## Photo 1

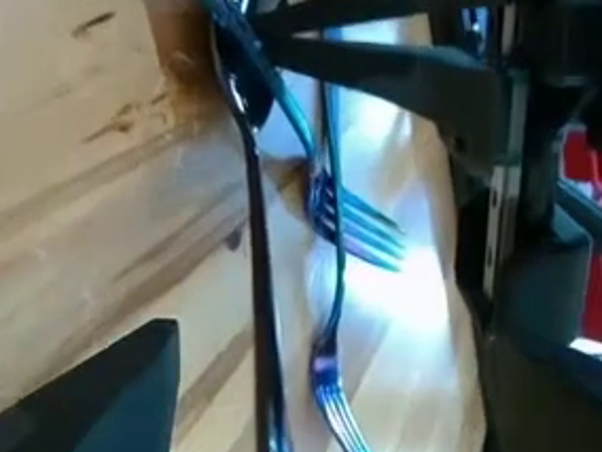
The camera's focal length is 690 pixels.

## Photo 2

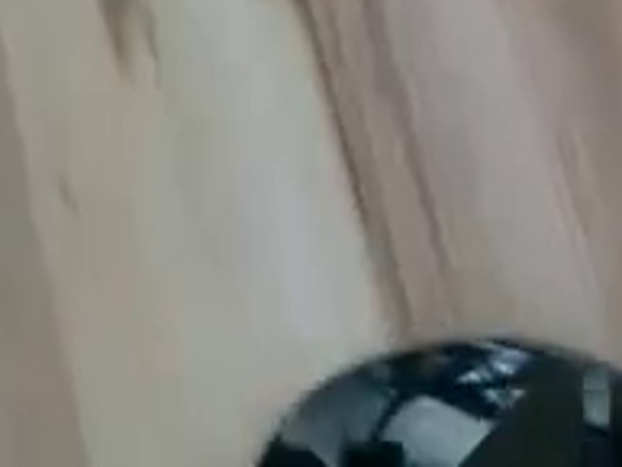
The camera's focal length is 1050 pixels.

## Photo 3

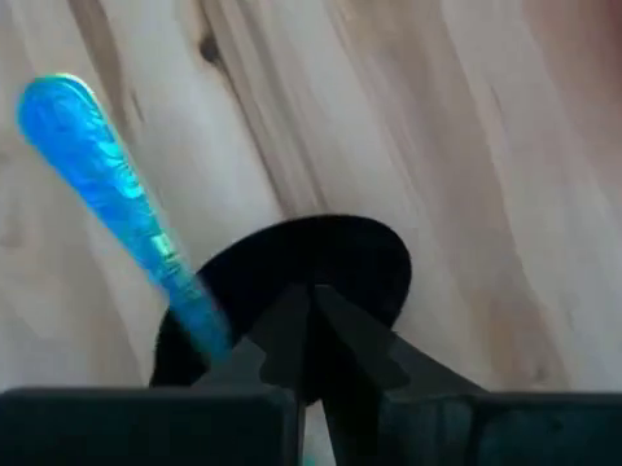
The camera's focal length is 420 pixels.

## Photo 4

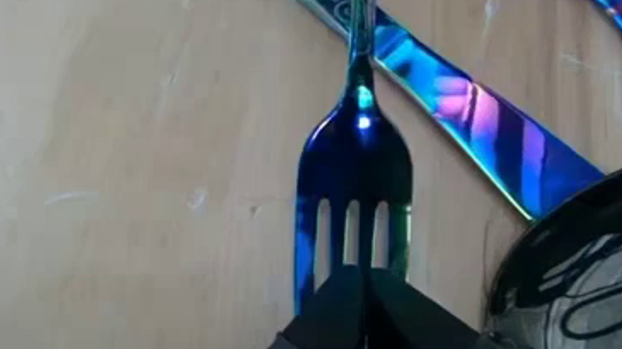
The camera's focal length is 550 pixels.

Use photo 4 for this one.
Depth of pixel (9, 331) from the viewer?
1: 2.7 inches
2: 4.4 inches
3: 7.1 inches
2
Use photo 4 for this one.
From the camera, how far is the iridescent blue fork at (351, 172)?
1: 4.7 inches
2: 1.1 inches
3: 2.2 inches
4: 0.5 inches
1
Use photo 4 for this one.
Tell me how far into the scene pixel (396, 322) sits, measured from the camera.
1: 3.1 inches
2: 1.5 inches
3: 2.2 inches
1
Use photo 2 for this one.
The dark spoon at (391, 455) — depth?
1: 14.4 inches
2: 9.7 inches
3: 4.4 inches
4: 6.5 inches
4
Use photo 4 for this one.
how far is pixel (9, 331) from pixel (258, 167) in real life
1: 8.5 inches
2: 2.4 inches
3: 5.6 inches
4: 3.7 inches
2
